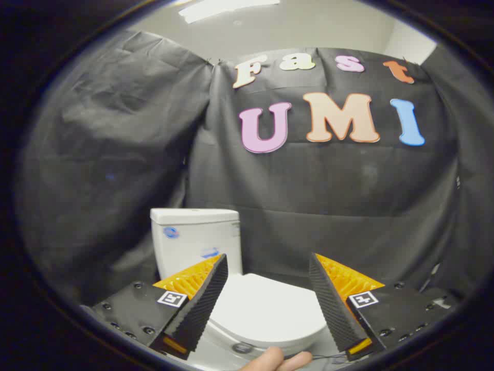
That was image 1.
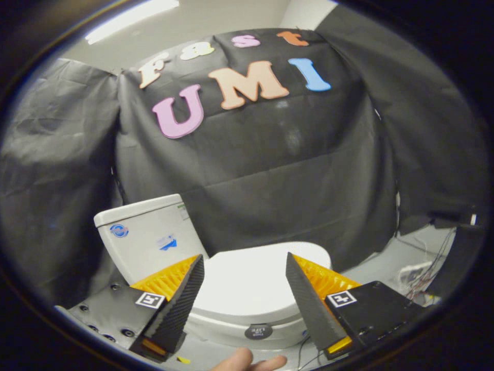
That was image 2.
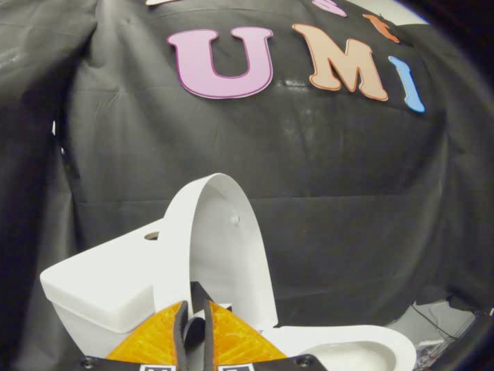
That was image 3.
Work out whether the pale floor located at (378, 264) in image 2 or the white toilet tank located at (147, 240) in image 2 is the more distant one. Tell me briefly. Farther: the pale floor
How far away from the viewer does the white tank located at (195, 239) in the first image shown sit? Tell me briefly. About 494 millimeters.
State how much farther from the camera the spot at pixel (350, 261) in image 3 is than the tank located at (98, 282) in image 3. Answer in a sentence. It's 537 millimeters deeper.
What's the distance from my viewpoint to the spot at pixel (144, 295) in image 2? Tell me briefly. Estimated at 59 millimeters.
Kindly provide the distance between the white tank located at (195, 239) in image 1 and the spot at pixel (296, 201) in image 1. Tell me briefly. approx 470 millimeters
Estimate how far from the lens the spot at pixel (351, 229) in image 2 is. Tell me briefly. 695 millimeters.
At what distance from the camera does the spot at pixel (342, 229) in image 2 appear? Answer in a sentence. The depth is 703 millimeters.
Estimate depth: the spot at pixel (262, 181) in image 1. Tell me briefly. Approximately 824 millimeters.
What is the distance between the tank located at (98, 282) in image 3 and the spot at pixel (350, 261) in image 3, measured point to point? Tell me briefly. roughly 746 millimeters
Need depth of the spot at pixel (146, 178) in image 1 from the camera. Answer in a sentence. The spot at pixel (146, 178) in image 1 sits about 723 millimeters away.
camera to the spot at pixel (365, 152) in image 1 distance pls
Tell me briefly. Somewhere near 585 millimeters.
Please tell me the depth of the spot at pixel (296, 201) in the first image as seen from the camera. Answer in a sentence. The camera is 728 millimeters from the spot at pixel (296, 201) in the first image.
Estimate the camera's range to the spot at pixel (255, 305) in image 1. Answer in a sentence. The depth is 396 millimeters.
